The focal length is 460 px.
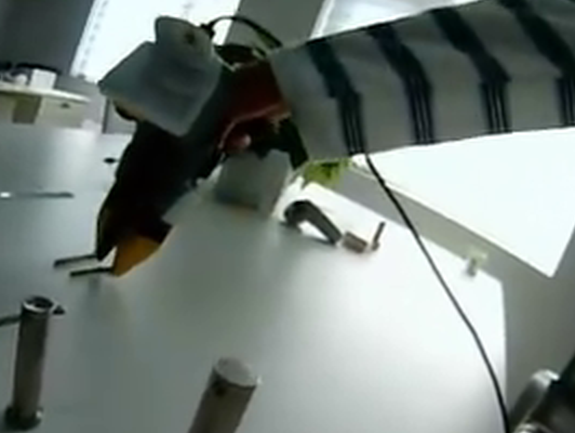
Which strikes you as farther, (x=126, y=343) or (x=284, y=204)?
(x=284, y=204)

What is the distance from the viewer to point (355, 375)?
14.64 inches

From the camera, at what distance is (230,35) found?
294.7cm

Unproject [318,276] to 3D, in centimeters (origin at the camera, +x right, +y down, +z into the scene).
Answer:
(4.4, 8.1, 62.7)

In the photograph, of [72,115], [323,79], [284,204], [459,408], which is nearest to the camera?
[323,79]

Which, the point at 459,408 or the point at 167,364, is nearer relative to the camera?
the point at 167,364

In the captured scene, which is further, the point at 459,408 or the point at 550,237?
the point at 550,237

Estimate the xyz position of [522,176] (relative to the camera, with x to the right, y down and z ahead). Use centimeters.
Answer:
(124.5, -27.8, 220.2)

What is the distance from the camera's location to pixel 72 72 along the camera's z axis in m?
3.89

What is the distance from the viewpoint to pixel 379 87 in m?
0.30

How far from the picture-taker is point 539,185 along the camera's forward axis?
215.6 centimetres

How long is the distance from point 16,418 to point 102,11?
449.5 centimetres

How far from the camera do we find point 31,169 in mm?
612

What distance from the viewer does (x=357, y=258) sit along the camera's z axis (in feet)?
2.84

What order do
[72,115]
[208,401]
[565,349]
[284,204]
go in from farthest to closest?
[72,115] → [565,349] → [284,204] → [208,401]

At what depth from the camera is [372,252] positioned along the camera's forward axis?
101.1 cm

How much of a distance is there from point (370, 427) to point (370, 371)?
0.10 meters

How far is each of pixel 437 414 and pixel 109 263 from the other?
12.89 inches

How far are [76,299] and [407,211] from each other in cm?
230.5

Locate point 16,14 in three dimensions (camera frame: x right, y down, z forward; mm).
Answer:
(-3017, -2687, 4461)

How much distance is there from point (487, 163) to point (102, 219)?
2.31 m

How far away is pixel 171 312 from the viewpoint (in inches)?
13.56

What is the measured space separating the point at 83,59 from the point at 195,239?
408.1cm
